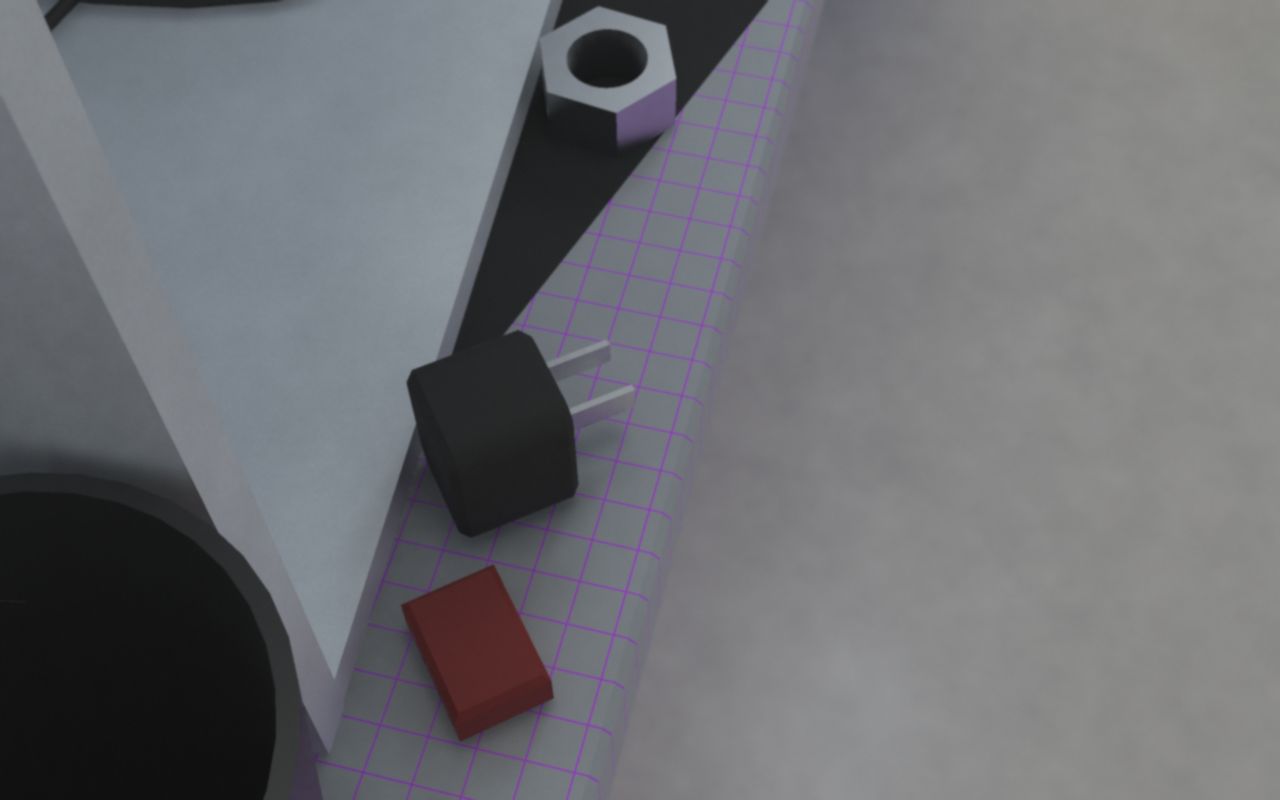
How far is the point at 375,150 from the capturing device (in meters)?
0.39

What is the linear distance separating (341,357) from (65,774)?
114 mm

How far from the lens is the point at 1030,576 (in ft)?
4.21

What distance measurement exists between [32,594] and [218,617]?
0.03m

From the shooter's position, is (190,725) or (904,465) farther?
(904,465)

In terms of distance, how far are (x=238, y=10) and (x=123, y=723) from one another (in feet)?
0.70

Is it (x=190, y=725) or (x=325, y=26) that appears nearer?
(x=190, y=725)

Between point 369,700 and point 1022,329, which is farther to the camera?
point 1022,329

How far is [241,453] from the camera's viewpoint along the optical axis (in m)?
0.34

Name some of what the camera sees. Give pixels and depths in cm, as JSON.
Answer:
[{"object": "charger", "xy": [505, 427], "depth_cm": 31.3}]

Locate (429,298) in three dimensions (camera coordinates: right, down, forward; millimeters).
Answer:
(-48, -23, 360)

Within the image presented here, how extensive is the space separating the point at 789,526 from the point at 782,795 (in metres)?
0.23

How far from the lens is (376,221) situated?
0.37 meters

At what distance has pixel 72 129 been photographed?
0.562 feet

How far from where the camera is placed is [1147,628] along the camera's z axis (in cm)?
125.6

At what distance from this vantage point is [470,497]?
1.052 ft

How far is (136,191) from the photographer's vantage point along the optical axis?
1.241ft

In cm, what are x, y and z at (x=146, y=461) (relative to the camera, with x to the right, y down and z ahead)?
(-6.8, 0.9, 21.8)
